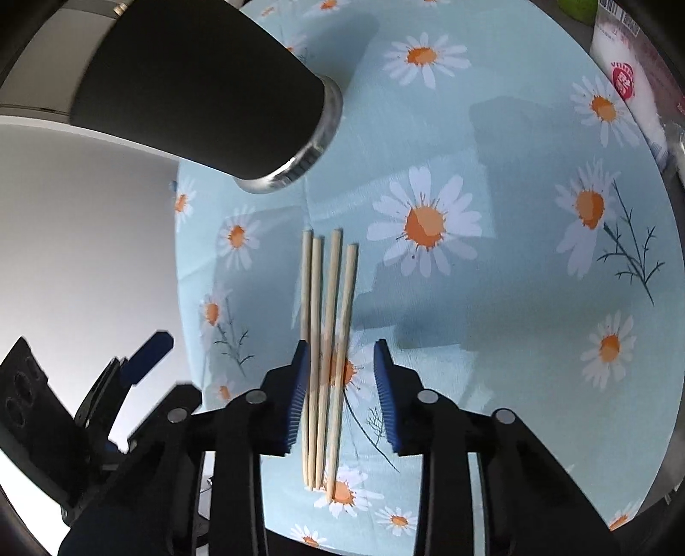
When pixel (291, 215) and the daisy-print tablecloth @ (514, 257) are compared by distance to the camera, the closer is the daisy-print tablecloth @ (514, 257).
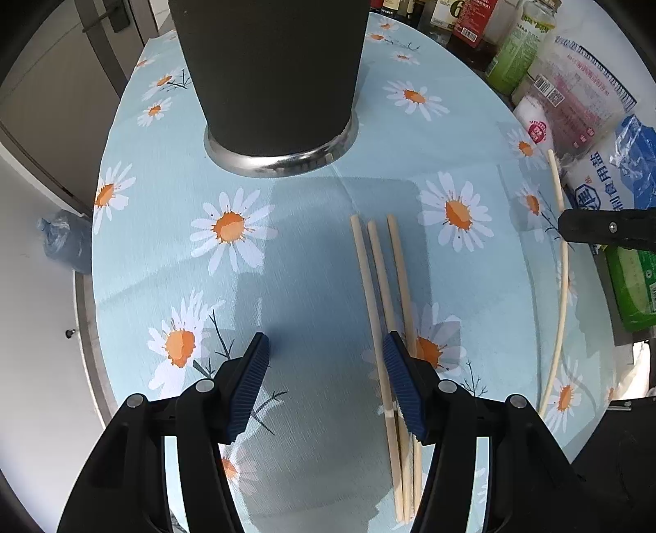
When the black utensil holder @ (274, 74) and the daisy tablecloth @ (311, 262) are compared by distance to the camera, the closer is the black utensil holder.
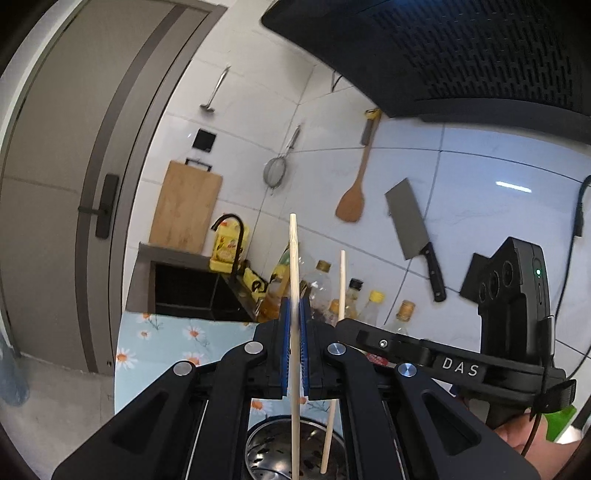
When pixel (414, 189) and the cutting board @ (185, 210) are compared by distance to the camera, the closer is pixel (414, 189).
